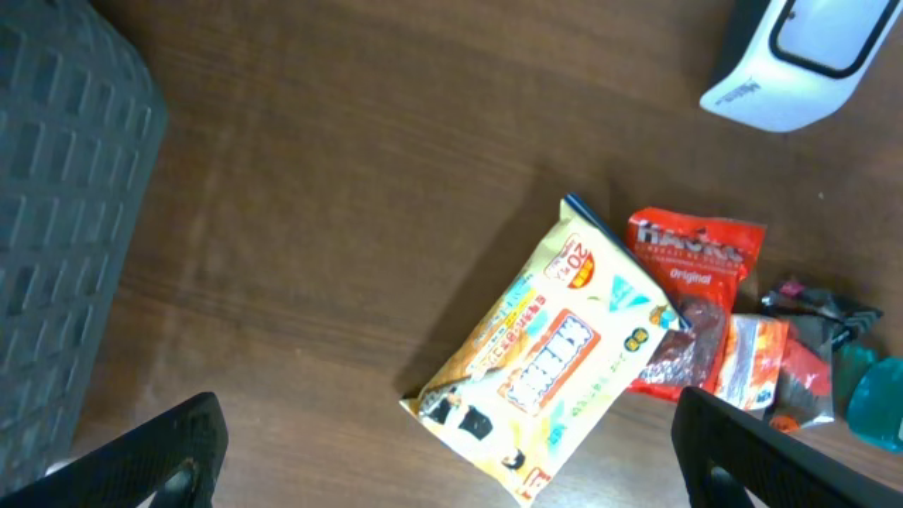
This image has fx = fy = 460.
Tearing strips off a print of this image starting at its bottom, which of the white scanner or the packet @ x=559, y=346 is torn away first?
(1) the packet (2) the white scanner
1
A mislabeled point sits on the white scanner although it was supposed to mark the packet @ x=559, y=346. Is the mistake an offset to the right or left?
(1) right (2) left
1
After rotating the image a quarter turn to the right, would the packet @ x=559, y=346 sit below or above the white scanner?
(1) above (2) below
1
